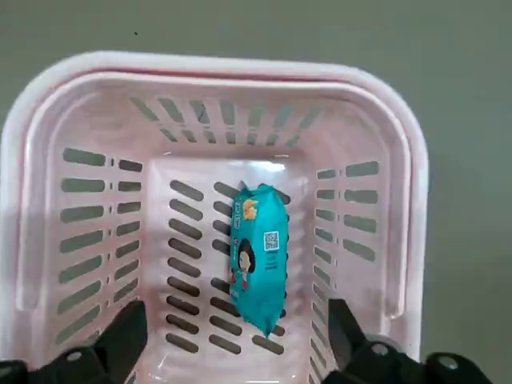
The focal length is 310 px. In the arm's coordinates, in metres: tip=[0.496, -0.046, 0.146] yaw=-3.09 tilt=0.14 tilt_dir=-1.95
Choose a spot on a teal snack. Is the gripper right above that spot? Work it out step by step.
Teal snack: pixel (258, 256)
Spot straight below the gripper: (240, 259)
Error right in the image ≈ 0.013 m
Error up in the image ≈ 0.005 m
Image right, in the arm's axes = (cos(yaw), sin(yaw)) = (cos(-3.09), sin(-3.09)) = (-0.999, -0.052)
Image up, in the arm's axes = (-sin(yaw), cos(yaw)) = (0.052, -0.999)
Move = error right × image right + error up × image up = 0.013 × (-0.999, -0.052) + 0.005 × (0.052, -0.999) = (-0.013, -0.006) m
Goal = tip + move = (0.496, -0.046) + (-0.013, -0.006) = (0.483, -0.052) m
Distance to move = √((-0.013)² + (-0.006)²) = 0.014 m
Lined up (within 0.02 m)? 0.014 < 0.02, so yes
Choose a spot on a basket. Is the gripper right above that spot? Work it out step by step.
Basket: pixel (217, 67)
Spot straight below the gripper: (240, 259)
Error right in the image ≈ -0.010 m
Error up in the image ≈ 0.112 m
Image right, in the arm's axes = (cos(yaw), sin(yaw)) = (cos(-3.09), sin(-3.09)) = (-0.999, -0.052)
Image up, in the arm's axes = (-sin(yaw), cos(yaw)) = (0.052, -0.999)
Move = error right × image right + error up × image up = -0.010 × (-0.999, -0.052) + 0.112 × (0.052, -0.999) = (0.016, -0.111) m
Goal = tip + move = (0.496, -0.046) + (0.016, -0.111) = (0.512, -0.157) m
Distance to move = √(0.016² + (-0.111)²) = 0.112 m
Lined up (within 0.02 m)? 0.112 ≥ 0.02, so no
